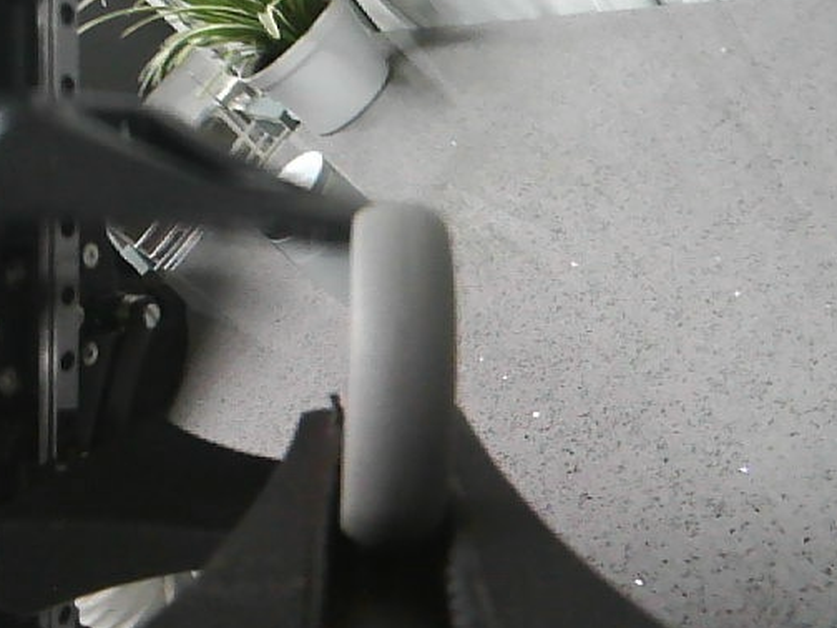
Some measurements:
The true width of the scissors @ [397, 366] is 1.1 centimeters.
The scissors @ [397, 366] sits 8.2 centimeters from the camera.
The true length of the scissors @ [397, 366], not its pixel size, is 3.6 centimeters.
